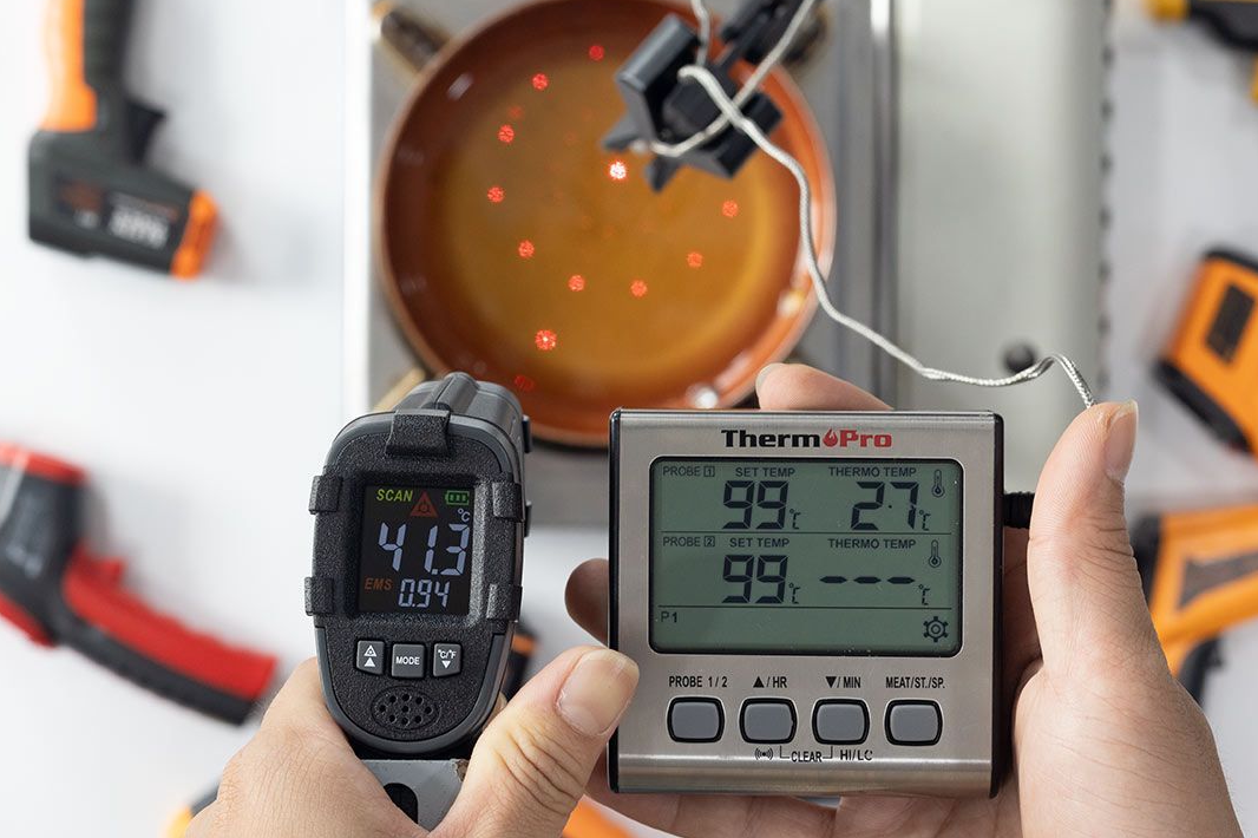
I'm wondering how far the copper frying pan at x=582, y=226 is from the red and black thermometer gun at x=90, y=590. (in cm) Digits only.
26.0
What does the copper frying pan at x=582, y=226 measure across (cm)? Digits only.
19.9
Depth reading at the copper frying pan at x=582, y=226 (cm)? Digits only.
66.1
